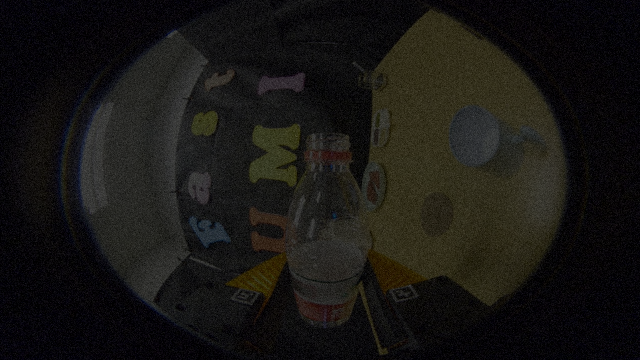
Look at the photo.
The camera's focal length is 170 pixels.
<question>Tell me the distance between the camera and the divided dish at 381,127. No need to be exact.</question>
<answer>About 59 centimetres</answer>
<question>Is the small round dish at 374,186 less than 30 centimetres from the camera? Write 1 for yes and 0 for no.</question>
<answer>0</answer>
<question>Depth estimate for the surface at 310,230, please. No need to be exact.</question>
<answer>About 9 centimetres</answer>
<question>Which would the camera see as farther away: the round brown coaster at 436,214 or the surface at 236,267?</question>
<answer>The surface at 236,267</answer>
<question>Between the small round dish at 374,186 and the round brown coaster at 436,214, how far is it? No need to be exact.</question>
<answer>About 36 centimetres</answer>
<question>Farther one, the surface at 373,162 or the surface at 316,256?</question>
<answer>The surface at 373,162</answer>
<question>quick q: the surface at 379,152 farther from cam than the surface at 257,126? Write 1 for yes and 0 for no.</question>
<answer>0</answer>
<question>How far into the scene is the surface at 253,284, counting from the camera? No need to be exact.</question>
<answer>About 8 centimetres</answer>
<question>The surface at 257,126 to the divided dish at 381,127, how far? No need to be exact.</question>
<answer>About 66 centimetres</answer>
